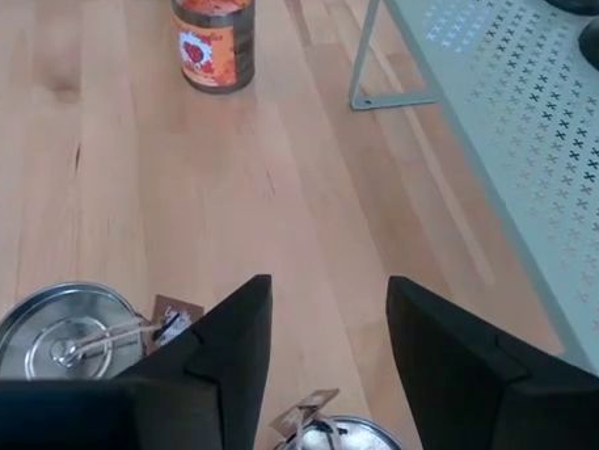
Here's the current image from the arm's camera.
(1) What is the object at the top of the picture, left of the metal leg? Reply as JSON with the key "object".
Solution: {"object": "jar"}
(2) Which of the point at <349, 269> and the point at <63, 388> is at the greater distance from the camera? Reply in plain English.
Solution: The point at <349, 269> is more distant.
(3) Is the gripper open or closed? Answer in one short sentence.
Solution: The gripper is open.
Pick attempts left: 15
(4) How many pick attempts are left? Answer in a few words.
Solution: 15 attempts
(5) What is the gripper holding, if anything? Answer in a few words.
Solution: nothing
